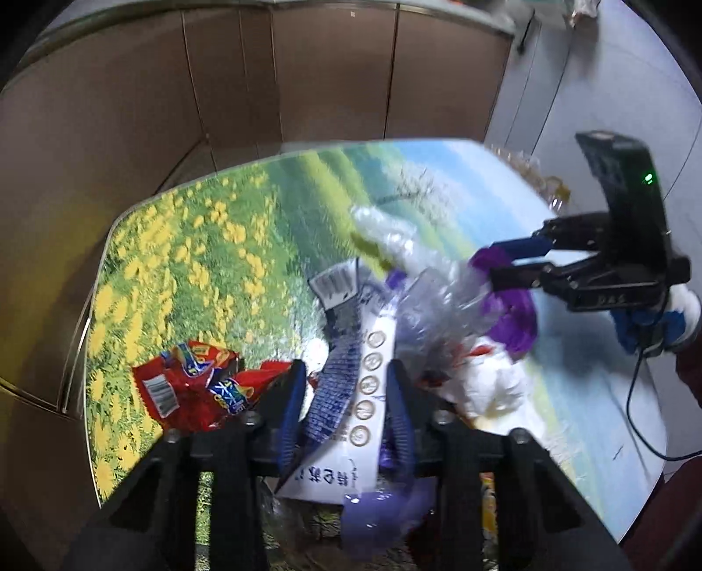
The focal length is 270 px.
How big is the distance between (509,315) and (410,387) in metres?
0.142

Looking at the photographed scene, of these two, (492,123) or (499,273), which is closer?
(499,273)

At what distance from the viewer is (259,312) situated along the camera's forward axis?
195mm

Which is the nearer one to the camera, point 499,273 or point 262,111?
point 499,273

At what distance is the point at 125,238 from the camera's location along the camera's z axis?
0.775ft

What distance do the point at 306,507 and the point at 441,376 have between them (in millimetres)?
112

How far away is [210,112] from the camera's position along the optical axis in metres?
0.436

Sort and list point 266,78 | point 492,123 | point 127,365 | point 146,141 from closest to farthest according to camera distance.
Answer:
point 127,365, point 146,141, point 266,78, point 492,123

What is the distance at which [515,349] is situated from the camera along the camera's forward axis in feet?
0.563

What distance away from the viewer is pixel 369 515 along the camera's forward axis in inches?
3.76

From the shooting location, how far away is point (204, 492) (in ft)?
0.400

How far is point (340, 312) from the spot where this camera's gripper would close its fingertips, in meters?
0.031

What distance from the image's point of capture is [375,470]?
4.25 inches

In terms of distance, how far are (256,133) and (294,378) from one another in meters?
0.891

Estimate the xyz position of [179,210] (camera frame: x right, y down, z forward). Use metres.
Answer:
(-0.194, -0.099, 0.258)

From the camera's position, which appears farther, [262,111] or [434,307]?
[262,111]

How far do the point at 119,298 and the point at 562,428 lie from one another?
412mm

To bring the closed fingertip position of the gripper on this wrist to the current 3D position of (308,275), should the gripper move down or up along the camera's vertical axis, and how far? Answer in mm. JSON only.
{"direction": "up", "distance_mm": 51}

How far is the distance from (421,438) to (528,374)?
0.158 meters

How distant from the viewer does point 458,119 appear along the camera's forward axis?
0.881m

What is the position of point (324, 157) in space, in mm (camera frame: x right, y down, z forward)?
(-28, -175, 311)

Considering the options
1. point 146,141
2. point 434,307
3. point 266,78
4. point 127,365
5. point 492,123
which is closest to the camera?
point 434,307

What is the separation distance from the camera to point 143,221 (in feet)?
0.819

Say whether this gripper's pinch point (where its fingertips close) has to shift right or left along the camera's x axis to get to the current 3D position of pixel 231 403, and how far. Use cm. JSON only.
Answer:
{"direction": "left", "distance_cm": 6.4}

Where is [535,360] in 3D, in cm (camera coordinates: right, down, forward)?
(15.5, 5.3, 17.7)

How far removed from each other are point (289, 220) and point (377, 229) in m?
0.090

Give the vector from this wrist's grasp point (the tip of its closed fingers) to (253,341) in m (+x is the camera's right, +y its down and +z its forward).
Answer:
(-0.066, -0.003, 0.052)
